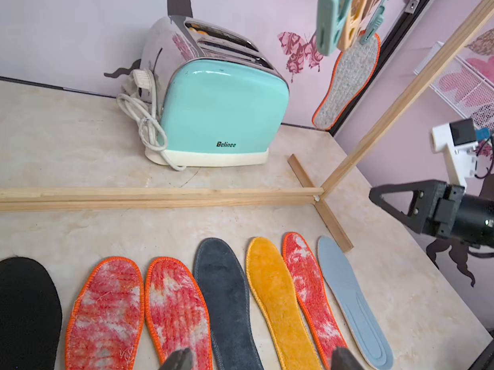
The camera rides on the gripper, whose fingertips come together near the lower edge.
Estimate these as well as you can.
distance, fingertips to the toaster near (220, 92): 412 millimetres
